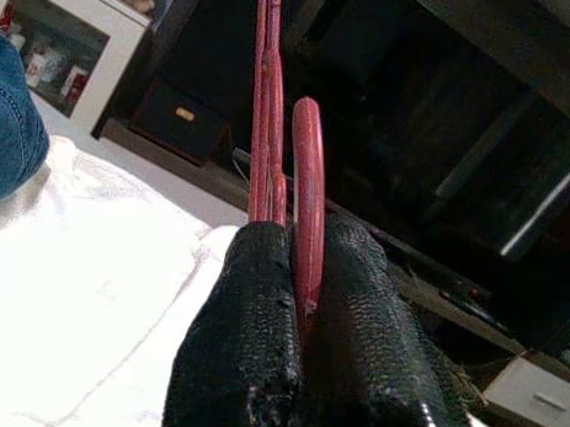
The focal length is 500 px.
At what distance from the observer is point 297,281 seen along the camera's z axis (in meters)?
0.073

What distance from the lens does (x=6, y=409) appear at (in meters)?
0.229

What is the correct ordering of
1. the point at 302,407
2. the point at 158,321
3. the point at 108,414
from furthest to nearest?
the point at 158,321 → the point at 108,414 → the point at 302,407

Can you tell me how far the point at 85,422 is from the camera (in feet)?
0.809

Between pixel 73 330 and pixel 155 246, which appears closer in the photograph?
pixel 73 330

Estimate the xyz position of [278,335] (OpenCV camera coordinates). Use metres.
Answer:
(-0.001, 0.015, 0.061)

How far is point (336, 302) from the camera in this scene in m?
0.068

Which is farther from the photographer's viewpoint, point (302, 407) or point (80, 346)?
point (80, 346)

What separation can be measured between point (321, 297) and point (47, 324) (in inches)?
10.92

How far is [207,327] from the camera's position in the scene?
0.065 metres

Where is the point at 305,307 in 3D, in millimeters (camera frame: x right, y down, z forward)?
(3, 13, 71)

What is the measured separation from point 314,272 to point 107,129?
50.29 inches

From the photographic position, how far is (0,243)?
1.074 ft

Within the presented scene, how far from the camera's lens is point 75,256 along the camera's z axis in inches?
14.50

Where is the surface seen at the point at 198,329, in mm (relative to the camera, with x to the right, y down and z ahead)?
(-12, 15, 66)

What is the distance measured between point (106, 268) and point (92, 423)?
14.9 centimetres

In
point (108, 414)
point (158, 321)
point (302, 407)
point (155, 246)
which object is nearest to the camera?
point (302, 407)

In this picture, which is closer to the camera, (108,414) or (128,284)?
(108,414)

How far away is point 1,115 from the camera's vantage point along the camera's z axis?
0.326 metres

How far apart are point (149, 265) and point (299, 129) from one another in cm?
34.7

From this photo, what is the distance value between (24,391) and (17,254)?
11.8cm

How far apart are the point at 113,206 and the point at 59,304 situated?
158 mm

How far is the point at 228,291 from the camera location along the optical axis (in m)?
0.068
